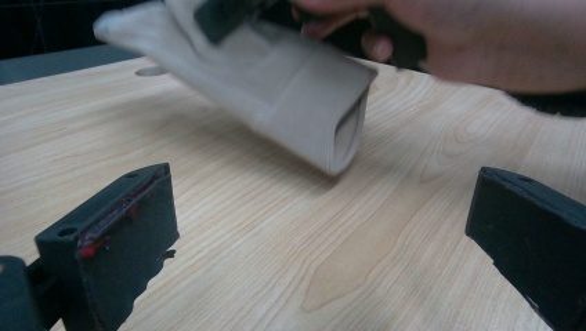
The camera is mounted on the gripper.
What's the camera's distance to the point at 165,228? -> Around 3.3 in.
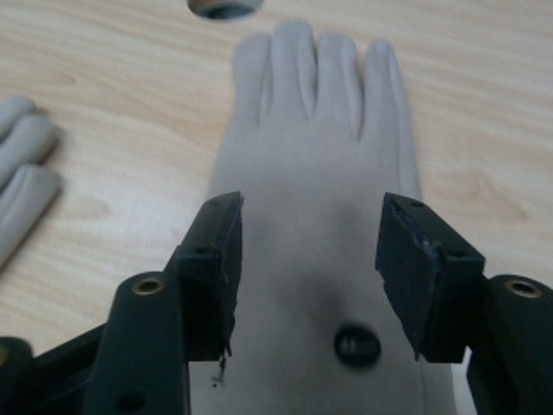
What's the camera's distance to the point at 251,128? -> Around 6.2 in.
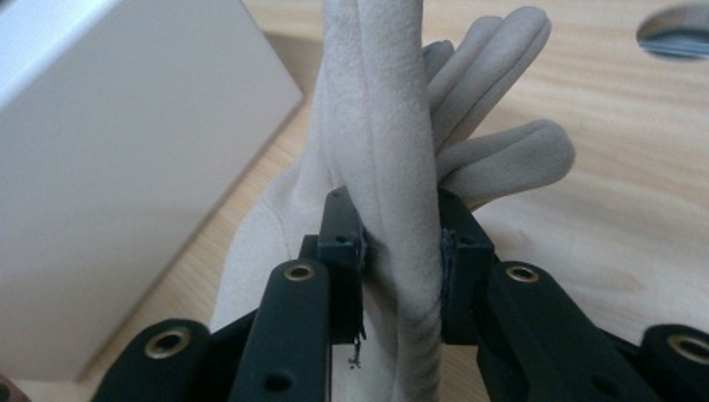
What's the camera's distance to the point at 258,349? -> Around 2.1 in.
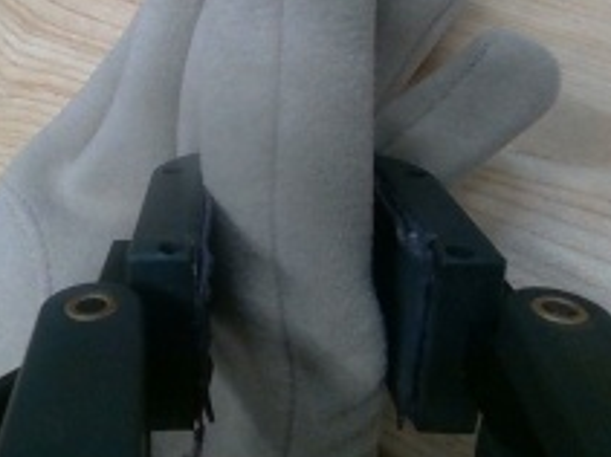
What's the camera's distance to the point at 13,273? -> Around 4.5 in.
